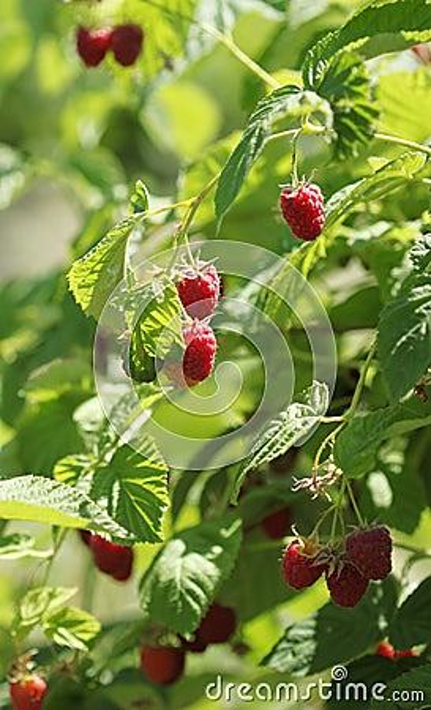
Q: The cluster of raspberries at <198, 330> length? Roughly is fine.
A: 4 cm
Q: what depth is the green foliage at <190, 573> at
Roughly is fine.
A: 84 cm
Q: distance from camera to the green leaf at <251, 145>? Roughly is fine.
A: 68 cm
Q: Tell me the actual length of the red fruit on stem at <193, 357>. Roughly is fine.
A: 2 cm
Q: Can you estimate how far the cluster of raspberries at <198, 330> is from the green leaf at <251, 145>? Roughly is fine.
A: 7 cm
